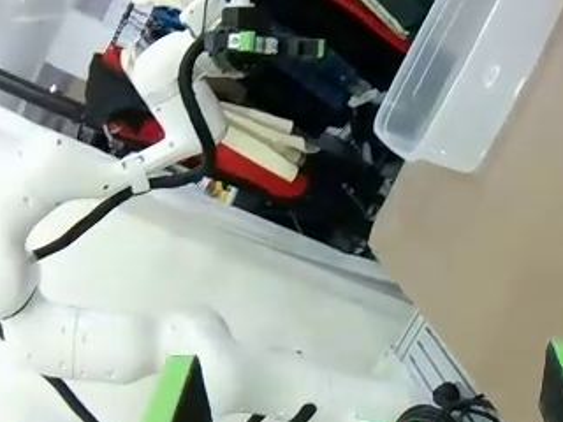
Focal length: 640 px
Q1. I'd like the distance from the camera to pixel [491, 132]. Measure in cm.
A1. 80.4 cm

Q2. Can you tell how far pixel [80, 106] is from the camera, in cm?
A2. 215.9 cm

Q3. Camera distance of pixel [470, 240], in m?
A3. 0.784 m

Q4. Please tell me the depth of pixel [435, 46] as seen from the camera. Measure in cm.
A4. 90.6 cm

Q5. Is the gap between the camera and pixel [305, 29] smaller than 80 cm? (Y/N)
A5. N

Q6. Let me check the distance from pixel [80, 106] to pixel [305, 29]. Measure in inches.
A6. 33.5 in

